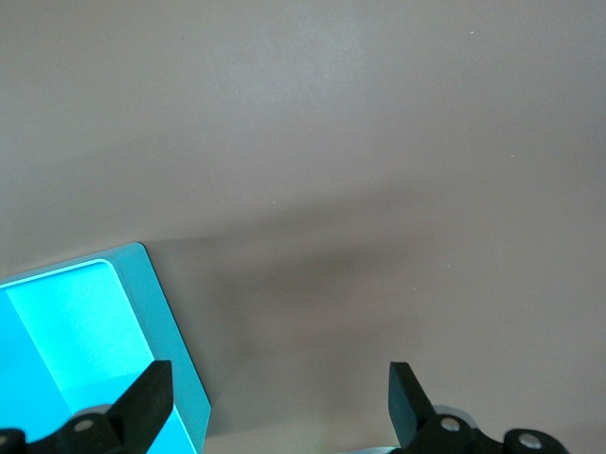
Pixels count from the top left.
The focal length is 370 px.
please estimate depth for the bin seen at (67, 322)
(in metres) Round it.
0.55m
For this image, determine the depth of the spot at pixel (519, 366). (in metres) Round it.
0.57m
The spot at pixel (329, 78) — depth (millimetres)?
462mm
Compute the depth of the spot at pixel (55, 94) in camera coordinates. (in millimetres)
466mm
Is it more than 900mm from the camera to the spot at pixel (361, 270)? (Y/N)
N
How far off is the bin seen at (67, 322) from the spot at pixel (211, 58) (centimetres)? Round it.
44cm
